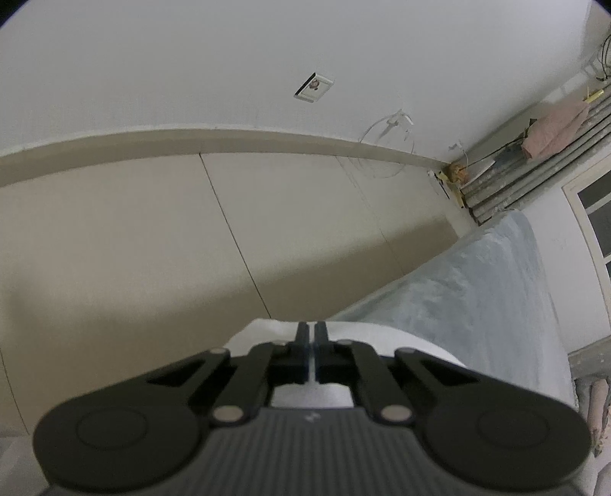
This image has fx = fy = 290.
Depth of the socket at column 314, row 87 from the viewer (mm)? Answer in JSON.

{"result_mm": 687}

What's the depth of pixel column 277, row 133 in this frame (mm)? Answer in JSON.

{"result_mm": 807}

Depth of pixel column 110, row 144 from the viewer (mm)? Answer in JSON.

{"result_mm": 493}

